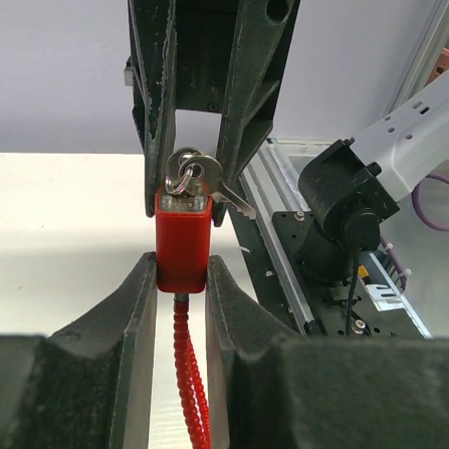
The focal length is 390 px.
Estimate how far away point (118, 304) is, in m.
0.096
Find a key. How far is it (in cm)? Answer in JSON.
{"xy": [209, 173], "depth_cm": 12.9}
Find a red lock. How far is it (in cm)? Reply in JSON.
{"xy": [184, 218], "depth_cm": 12.1}
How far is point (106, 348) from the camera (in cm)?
6.3
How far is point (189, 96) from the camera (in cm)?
19.3
